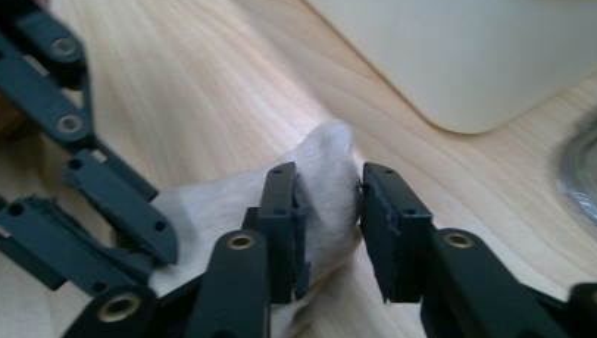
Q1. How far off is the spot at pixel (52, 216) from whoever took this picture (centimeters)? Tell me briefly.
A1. 8.2 centimeters.

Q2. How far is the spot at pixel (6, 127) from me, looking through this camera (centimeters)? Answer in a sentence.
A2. The camera is 15.1 centimeters from the spot at pixel (6, 127).

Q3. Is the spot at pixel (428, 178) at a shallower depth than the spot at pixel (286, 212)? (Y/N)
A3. N

